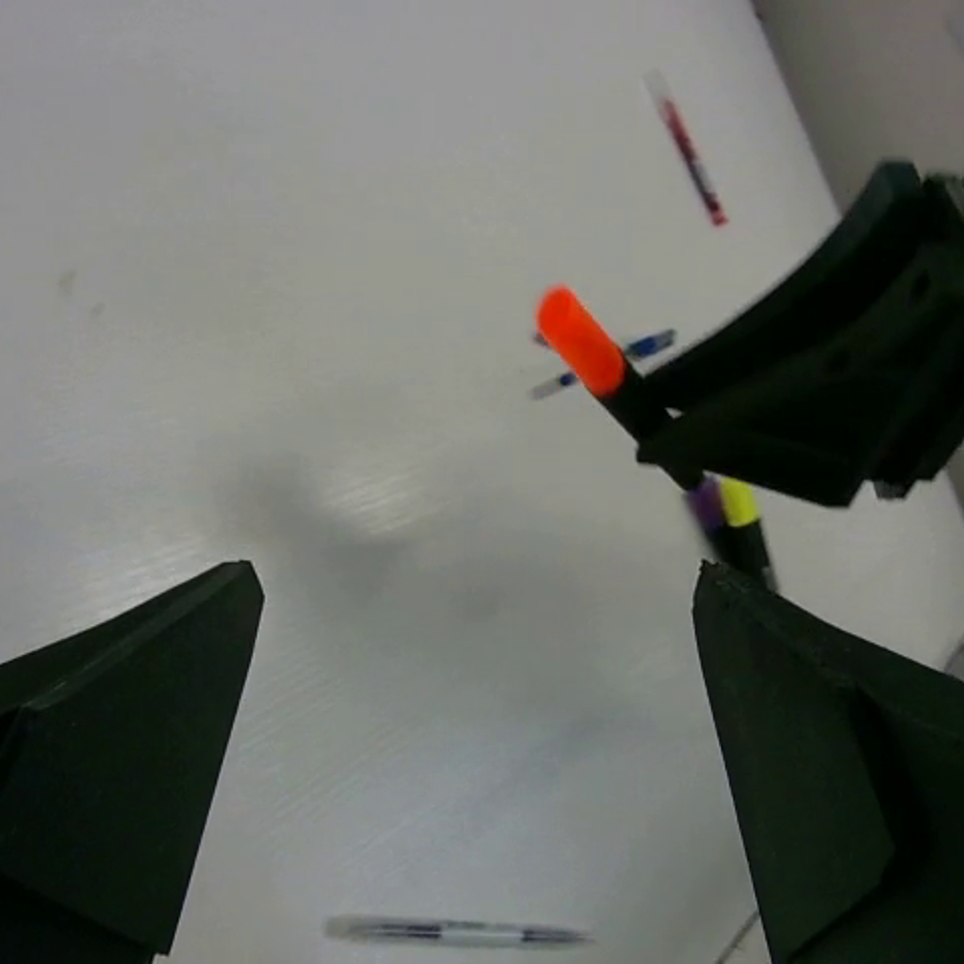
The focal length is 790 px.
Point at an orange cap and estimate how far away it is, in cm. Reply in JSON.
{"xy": [569, 330], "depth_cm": 26.7}
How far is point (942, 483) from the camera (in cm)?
81.0
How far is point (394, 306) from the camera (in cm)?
44.7
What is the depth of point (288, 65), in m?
0.444
